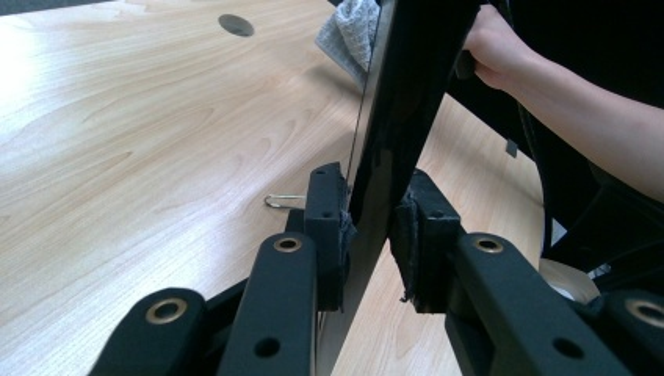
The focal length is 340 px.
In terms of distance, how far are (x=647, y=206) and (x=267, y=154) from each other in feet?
1.542

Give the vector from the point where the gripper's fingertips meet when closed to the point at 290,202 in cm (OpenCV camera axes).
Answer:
(-4.9, 1.2, 21.4)

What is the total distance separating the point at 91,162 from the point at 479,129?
0.554m

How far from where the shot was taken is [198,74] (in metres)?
0.376

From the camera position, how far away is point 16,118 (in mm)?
264

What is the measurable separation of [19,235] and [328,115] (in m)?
0.315

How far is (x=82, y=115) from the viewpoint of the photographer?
0.288m

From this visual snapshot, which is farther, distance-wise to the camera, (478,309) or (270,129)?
(270,129)

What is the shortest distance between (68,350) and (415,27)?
0.821 feet

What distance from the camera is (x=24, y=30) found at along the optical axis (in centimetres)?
31.4

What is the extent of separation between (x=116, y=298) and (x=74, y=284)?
2.7cm

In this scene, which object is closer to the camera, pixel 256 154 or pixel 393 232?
pixel 393 232

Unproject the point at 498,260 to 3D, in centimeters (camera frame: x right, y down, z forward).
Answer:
(3.4, 1.5, 6.9)

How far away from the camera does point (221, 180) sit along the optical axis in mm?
309

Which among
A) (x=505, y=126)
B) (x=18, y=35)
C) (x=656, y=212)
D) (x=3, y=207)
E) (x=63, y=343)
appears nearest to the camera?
(x=63, y=343)

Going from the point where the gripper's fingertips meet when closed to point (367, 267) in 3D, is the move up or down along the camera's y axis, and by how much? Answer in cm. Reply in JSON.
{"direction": "down", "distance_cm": 2.2}

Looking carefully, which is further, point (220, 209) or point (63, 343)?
point (220, 209)

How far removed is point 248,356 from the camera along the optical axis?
0.158 ft

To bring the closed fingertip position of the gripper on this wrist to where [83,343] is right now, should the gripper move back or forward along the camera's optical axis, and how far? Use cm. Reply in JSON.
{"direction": "forward", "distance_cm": 9.0}

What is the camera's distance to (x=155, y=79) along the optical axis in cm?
34.7

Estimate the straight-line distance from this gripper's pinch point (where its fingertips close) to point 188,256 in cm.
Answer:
19.4

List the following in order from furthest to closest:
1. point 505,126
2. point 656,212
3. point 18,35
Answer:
point 505,126, point 656,212, point 18,35

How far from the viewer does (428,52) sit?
64 mm

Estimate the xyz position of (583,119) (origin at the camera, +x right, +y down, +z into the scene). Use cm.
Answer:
(29.6, -8.0, 39.6)

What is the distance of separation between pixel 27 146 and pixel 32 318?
0.437 feet

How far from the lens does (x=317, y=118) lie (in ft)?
1.372

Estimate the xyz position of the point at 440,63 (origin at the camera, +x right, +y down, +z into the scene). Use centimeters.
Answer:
(2.1, -2.4, 6.5)
